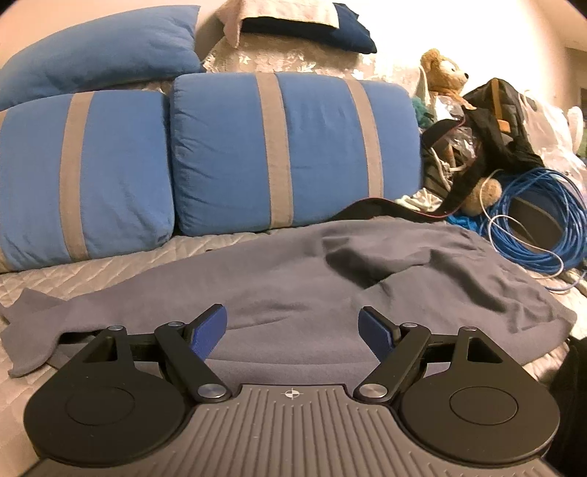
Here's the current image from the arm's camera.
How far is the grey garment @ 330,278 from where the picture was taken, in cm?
Approximately 39.0 centimeters.

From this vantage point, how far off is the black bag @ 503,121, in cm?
72.8 centimeters.

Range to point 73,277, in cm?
Looks like 35.5 centimeters.

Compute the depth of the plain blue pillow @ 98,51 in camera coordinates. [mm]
360 millimeters from the camera.

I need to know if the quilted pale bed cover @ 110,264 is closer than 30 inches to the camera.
Yep.

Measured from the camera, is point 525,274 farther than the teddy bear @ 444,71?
Nope.

